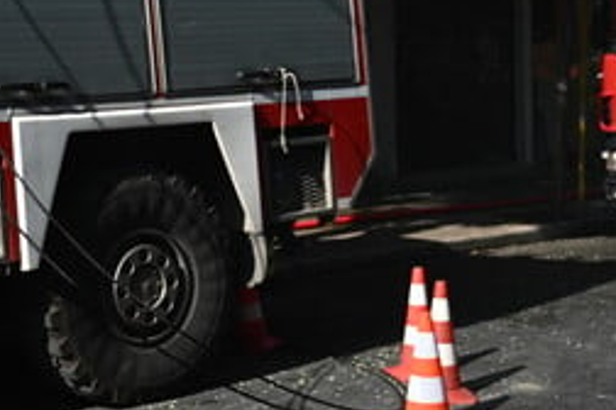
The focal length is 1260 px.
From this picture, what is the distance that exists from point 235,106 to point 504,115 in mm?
13010

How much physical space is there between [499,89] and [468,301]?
400 inches

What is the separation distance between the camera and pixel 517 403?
589 cm

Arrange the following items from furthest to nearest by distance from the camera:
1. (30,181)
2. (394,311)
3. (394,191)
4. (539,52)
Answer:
(539,52) > (394,191) > (394,311) > (30,181)

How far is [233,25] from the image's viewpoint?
609cm

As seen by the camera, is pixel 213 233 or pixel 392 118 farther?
pixel 392 118

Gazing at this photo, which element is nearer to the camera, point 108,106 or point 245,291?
point 108,106

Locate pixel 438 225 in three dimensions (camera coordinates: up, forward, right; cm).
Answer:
(-20, 1253, 125)

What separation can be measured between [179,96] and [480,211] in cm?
829

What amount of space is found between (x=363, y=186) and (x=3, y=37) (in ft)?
7.77

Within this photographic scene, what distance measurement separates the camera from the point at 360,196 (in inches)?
268

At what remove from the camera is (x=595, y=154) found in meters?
16.4

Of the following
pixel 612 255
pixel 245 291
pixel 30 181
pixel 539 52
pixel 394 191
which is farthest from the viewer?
pixel 539 52

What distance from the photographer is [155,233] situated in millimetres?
5722

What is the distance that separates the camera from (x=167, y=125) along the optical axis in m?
5.74

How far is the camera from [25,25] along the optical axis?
17.2ft

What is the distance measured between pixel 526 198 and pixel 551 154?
4.60 meters

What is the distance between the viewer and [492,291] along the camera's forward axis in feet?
29.7

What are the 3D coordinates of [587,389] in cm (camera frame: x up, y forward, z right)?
(-86, 617, 129)

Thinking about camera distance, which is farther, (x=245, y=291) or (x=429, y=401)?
(x=245, y=291)

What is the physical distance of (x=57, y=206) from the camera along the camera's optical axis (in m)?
5.38

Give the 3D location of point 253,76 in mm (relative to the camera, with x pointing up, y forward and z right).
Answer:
(625, 6133, -267)

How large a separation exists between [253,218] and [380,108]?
10037 millimetres
